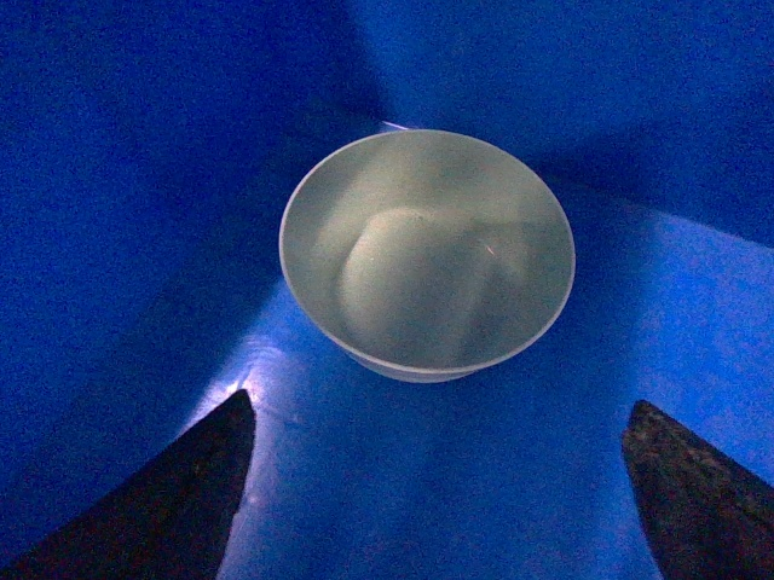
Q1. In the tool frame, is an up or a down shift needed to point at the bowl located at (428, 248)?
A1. down

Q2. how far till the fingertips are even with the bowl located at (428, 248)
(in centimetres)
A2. 15.8 centimetres

